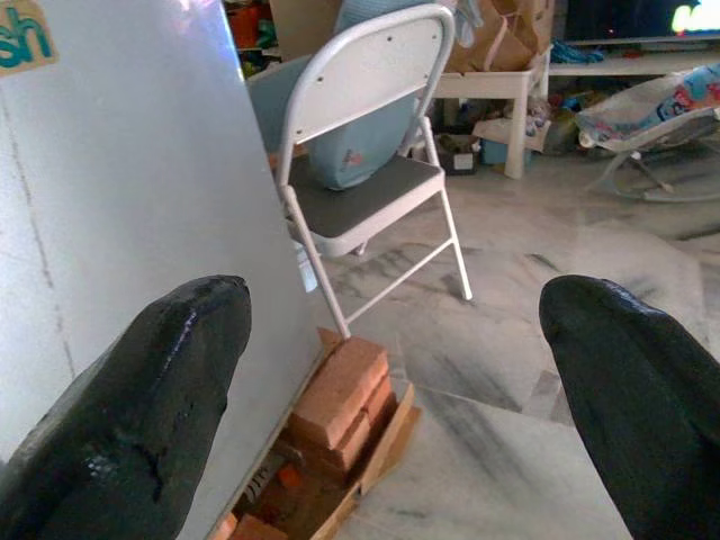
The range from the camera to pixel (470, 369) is 103.5 centimetres.
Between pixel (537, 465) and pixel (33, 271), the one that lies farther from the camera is pixel (537, 465).
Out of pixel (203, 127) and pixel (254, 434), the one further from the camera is pixel (254, 434).
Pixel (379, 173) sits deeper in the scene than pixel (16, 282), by 68.9 centimetres.
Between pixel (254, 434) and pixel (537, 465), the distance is 52.8 centimetres.
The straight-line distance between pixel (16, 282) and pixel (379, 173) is 79.1 centimetres.
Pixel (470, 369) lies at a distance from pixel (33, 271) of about 87.6 centimetres.
